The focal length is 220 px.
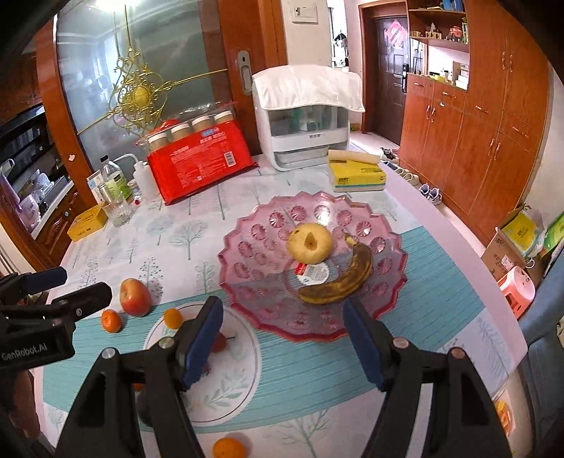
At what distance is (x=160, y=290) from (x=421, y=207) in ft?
1.986

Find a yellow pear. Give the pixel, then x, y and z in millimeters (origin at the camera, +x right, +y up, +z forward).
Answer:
(309,243), at (42, -2, 337)

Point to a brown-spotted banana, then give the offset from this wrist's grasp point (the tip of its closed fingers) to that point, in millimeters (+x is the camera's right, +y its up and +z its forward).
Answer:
(342, 282), offset (82, -19, 161)

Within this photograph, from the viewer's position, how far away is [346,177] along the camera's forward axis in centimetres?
47.4

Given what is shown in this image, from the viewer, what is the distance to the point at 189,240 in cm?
44.1

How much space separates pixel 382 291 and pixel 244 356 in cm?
21.0

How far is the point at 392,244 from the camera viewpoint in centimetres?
30.3

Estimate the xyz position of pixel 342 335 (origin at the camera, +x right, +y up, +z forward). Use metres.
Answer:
(0.066, -0.102, 0.216)

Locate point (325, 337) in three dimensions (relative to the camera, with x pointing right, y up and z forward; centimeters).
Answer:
(4.6, -10.3, 21.4)

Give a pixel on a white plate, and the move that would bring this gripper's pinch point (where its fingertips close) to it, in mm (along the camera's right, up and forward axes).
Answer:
(240, 381), offset (-58, -150, 114)

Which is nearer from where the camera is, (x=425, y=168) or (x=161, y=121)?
(x=161, y=121)

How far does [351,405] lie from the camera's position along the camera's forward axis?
205 millimetres

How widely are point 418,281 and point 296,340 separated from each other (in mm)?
246

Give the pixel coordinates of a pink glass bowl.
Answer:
(254, 247)

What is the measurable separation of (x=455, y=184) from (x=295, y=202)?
178.8cm

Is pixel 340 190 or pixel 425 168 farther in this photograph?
pixel 425 168

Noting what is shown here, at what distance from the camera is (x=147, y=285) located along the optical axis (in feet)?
1.194

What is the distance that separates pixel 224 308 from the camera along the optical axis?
32.4cm

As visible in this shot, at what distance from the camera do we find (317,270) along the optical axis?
0.353 metres

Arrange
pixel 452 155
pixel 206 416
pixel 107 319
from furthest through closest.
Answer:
1. pixel 452 155
2. pixel 107 319
3. pixel 206 416

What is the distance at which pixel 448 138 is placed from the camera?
1.243 m

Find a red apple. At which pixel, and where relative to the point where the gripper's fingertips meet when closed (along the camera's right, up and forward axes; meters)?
(135,296), offset (-0.246, -0.053, 0.160)
